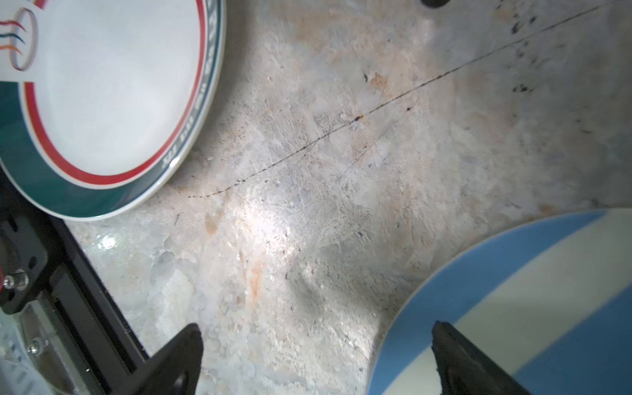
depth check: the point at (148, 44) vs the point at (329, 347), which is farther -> point at (148, 44)
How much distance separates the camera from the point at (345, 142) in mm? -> 130
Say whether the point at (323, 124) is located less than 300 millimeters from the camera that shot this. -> Yep.
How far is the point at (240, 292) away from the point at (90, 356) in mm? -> 135
